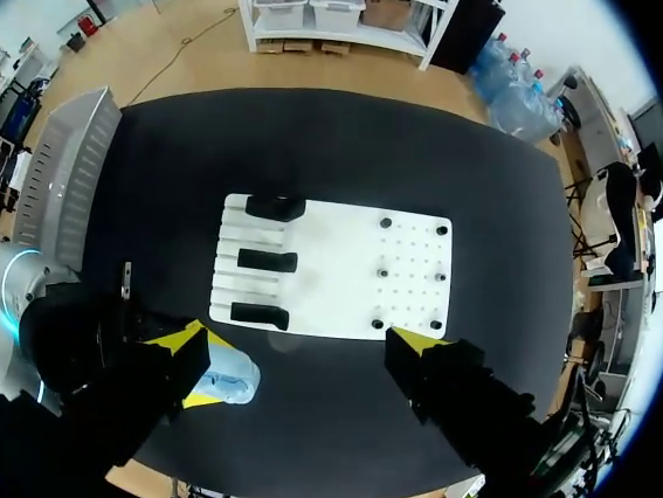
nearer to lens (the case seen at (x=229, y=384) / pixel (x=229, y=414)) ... The case seen at (x=229, y=384).
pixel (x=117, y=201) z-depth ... 270 mm.
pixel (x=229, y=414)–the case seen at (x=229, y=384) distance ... 203 mm.
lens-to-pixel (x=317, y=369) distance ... 274 mm.
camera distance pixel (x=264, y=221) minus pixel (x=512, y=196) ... -51 mm.
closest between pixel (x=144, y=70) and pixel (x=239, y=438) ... Pixel (x=239, y=438).
